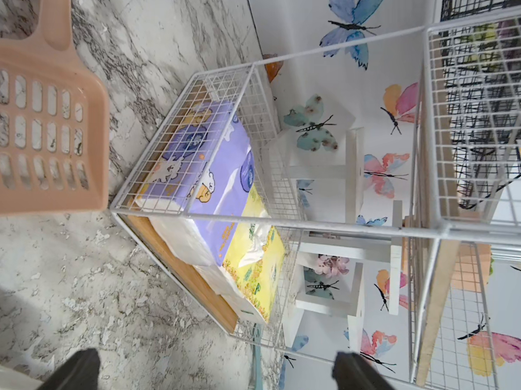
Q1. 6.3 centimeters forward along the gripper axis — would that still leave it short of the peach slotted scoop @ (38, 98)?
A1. Yep

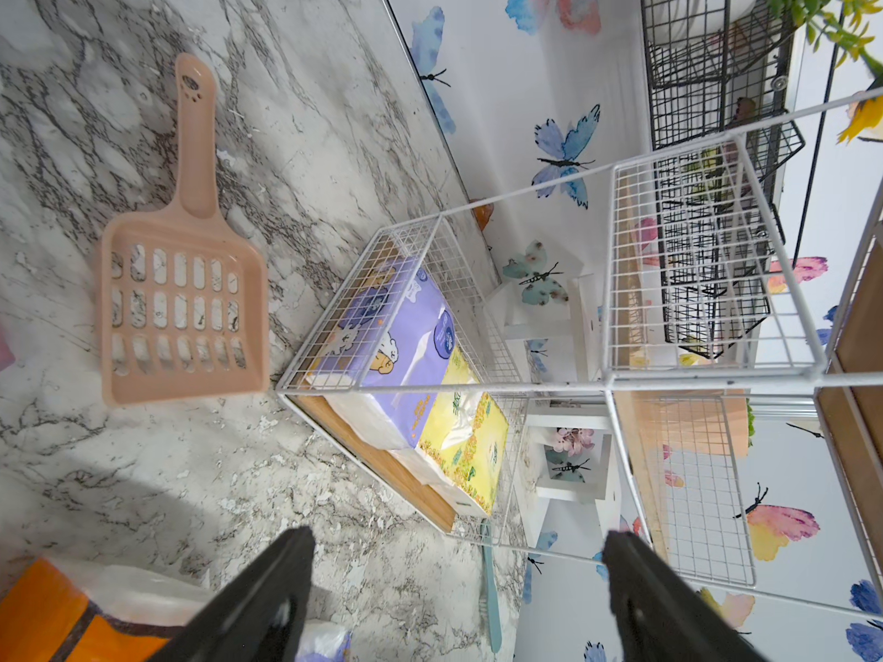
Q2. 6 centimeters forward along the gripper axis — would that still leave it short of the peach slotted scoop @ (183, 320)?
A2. Yep

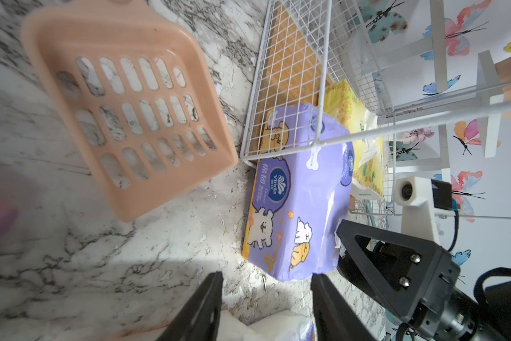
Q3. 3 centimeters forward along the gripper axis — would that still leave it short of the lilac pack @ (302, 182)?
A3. Yep

